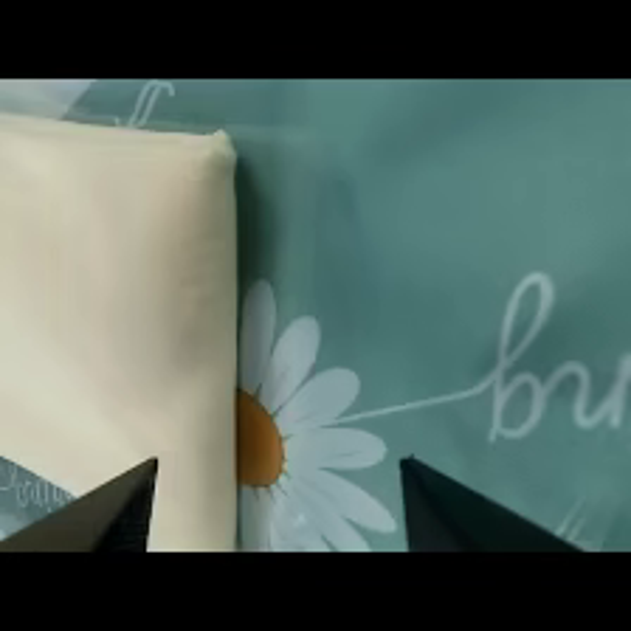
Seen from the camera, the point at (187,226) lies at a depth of 19.6 cm.
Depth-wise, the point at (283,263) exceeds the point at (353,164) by 2.6 cm.
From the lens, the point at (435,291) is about 16.6 cm away.
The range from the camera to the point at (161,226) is 19.8 cm.
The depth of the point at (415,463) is 18.8 cm.
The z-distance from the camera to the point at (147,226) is 20.1 cm.
